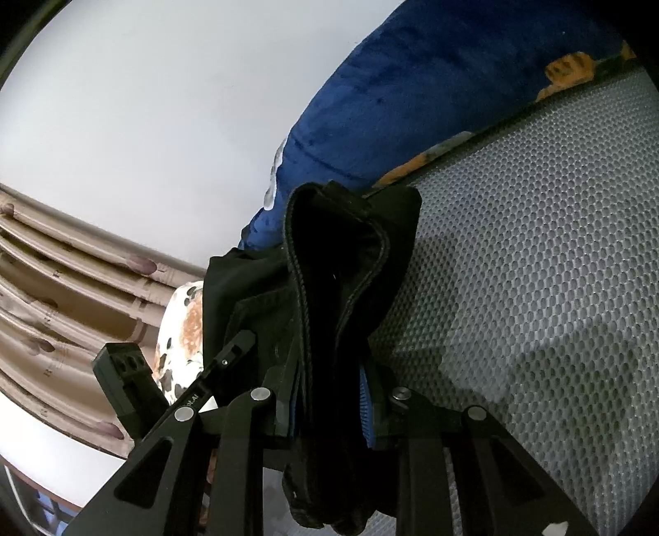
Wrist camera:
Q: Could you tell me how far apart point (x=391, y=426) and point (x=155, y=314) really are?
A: 104.5 cm
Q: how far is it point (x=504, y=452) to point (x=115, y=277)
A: 111.5 cm
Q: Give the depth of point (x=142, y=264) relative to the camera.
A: 80.3 cm
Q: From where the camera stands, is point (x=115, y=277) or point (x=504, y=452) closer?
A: point (x=504, y=452)
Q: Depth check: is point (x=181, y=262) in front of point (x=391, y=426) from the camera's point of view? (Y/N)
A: N
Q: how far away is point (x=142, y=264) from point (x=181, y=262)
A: 17.2 cm
